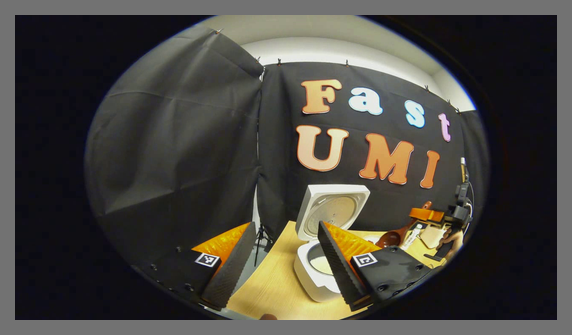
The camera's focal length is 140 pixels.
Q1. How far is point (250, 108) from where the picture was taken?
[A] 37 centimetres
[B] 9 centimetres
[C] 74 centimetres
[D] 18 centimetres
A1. C

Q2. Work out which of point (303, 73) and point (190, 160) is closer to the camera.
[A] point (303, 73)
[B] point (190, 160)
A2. B

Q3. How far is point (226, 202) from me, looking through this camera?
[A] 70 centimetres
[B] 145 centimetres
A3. A

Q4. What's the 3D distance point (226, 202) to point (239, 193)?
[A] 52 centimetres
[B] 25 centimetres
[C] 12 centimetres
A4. C

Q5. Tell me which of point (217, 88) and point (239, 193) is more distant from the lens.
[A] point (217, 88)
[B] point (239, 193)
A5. B

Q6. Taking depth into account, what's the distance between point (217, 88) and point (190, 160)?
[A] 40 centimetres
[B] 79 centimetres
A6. A

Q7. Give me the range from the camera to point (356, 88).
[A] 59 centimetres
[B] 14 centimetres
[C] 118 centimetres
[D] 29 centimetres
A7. A

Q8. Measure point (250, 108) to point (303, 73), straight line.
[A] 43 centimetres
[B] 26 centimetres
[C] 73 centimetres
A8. A

